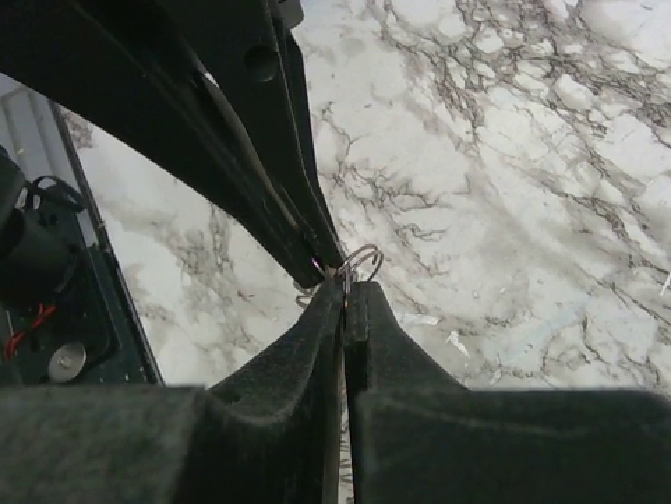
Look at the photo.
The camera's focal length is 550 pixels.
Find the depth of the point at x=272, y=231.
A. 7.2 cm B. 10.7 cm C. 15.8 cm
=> C
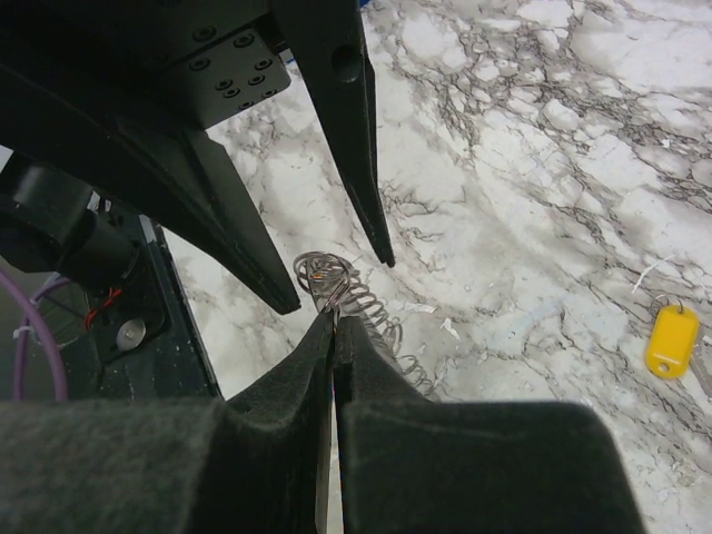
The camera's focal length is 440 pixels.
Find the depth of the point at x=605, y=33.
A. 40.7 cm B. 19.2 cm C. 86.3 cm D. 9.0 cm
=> A
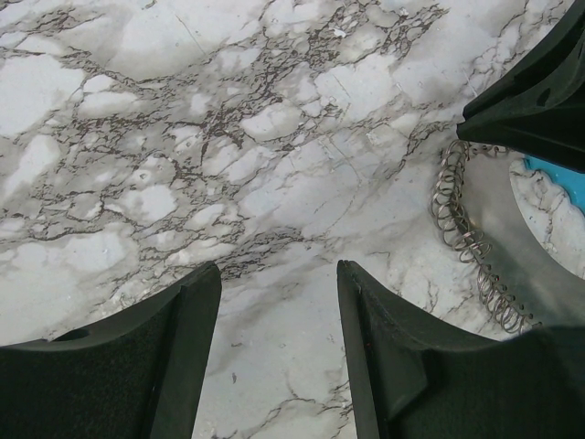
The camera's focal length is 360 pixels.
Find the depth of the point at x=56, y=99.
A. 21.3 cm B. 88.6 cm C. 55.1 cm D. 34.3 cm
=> A
